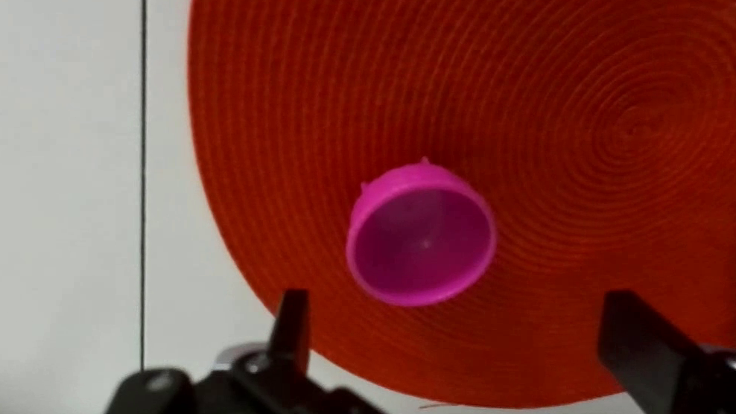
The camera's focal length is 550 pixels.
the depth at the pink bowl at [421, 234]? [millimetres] about 235 mm
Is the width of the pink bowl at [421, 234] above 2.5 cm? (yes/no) yes
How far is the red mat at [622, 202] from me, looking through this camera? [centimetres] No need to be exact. about 25 cm
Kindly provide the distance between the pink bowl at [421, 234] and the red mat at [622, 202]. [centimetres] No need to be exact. about 10 cm
